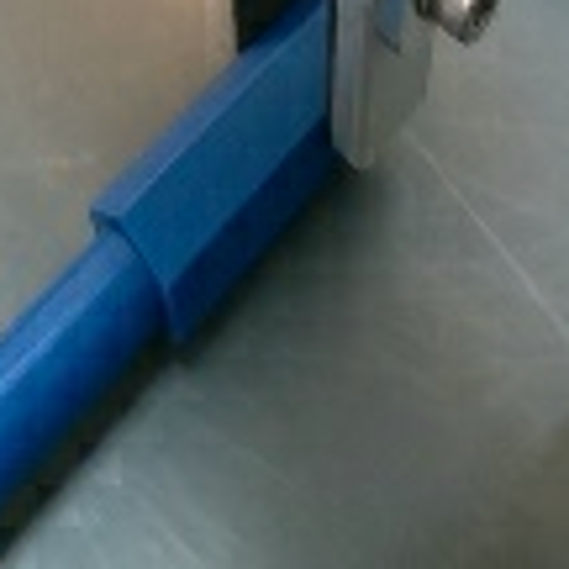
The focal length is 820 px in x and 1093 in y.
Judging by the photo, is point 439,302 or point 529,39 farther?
point 529,39

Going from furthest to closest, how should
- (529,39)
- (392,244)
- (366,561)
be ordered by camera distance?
(529,39) > (392,244) > (366,561)

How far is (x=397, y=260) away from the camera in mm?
150

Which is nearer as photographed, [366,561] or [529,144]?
[366,561]

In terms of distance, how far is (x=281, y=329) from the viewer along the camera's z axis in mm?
143

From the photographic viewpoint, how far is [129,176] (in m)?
0.14

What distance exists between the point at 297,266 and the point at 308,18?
36 millimetres

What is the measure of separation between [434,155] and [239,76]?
40 millimetres

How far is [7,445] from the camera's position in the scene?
130mm

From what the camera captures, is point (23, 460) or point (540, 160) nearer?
point (23, 460)

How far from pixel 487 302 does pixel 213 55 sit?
0.217 feet

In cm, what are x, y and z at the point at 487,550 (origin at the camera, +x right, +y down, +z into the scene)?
(3.2, 3.1, 13.0)

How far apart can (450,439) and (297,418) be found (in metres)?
0.03

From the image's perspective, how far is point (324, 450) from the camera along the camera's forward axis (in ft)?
0.44

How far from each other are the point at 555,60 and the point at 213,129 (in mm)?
75

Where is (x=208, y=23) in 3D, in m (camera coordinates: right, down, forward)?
(-0.016, -0.041, 0.170)

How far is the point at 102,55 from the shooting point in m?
0.17

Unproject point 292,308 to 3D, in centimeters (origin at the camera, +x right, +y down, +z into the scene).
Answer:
(0.1, 0.3, 14.5)

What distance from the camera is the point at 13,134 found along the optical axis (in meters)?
0.16

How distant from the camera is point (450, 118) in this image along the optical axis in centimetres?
16.3

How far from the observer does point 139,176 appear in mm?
135

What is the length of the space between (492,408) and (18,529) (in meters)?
0.08

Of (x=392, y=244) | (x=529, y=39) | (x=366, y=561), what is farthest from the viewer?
(x=529, y=39)
